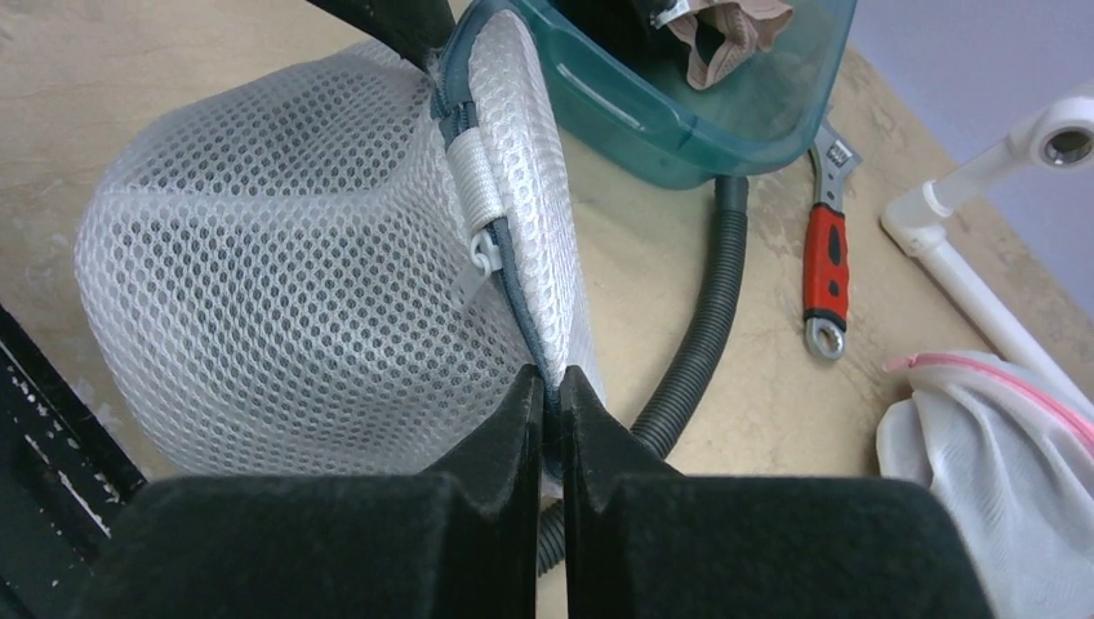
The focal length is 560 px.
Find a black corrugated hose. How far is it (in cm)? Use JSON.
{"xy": [662, 419], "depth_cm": 30.1}
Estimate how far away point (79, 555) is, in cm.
20.7
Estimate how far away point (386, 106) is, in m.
0.164
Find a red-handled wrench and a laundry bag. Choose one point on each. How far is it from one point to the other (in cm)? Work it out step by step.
Red-handled wrench: pixel (826, 271), depth ≈ 41.4 cm
Laundry bag: pixel (328, 270), depth ≈ 15.2 cm
Gap across the image ≈ 26.3 cm
Depth gap = 41.4 − 15.2 = 26.2 cm
Straight-line distance = √(gap across the image² + depth gap²) = √(26.3² + 26.2²) = 37.1 cm
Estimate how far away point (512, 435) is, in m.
0.095
